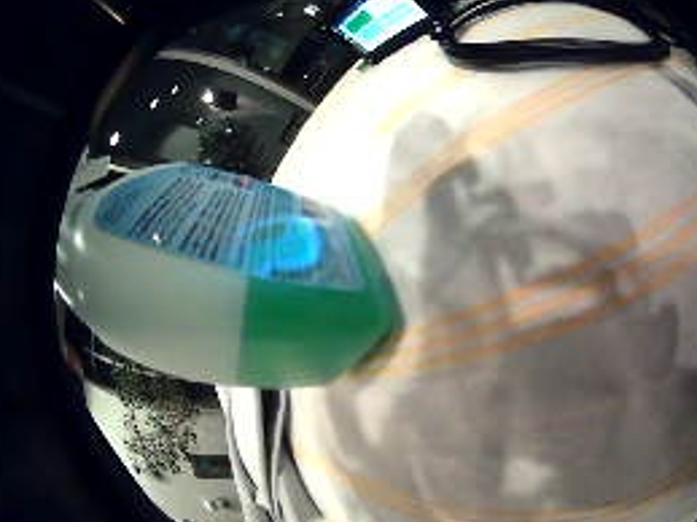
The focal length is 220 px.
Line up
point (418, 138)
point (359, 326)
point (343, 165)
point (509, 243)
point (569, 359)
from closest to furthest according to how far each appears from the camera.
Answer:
1. point (569, 359)
2. point (509, 243)
3. point (359, 326)
4. point (418, 138)
5. point (343, 165)

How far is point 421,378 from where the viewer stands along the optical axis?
0.07m

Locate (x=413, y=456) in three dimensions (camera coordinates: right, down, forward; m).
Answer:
(0.020, 0.079, 0.063)

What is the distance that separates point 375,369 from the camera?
0.300 ft

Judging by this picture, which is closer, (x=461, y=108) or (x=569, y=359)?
(x=569, y=359)

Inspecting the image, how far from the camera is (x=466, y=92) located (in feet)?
0.26

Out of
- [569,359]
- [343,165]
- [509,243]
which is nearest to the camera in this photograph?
[569,359]

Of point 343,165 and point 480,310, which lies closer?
point 480,310

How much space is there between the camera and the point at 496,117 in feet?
0.21

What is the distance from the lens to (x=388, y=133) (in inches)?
5.18

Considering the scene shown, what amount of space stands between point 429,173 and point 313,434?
0.18 m

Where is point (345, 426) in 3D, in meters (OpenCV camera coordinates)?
(-0.007, 0.089, 0.099)

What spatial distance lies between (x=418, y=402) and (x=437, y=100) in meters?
0.15

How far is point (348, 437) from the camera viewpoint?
9.5 centimetres

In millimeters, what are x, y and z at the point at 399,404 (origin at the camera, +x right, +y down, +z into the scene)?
(18, 59, 76)

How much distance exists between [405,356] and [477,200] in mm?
66

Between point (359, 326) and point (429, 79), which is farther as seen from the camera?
point (429, 79)

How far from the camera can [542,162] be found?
0.157ft

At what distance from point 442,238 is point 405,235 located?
0.02 meters

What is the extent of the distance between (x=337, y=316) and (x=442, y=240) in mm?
47

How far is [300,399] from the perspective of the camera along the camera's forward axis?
0.15 m

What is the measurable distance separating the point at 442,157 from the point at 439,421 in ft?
0.36

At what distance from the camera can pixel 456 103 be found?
0.09 m
